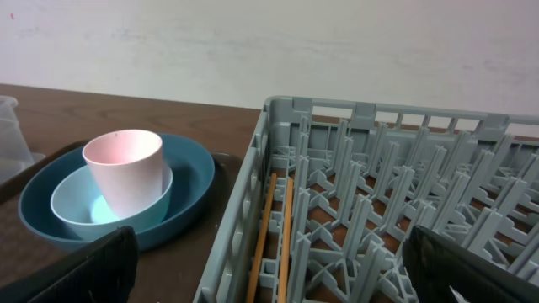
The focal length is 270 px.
Q1. If I draw an arrow from the pink cup to the gripper, does it point left or right?
A1. right

Q2. Looking at this photo directly, which side of the picture is the pink cup on, right or left?
A2. left

Q3. Turning the image 90 degrees clockwise, in which half would the light-blue bowl at (79, 206) land, bottom or top?
A3. top

